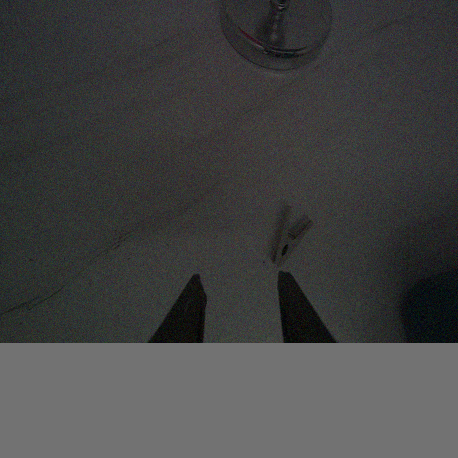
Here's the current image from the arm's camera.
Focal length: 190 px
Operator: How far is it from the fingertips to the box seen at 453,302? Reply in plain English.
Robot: The box seen at 453,302 sits 0.200 m from the gripper's fingertips.
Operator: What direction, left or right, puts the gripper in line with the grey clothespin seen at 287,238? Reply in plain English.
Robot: To line up with the grey clothespin seen at 287,238, the gripper must shift right.
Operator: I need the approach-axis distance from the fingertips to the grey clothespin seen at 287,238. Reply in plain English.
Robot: The remaining forward travel before the fingers are even with the grey clothespin seen at 287,238 is 0.083 m.
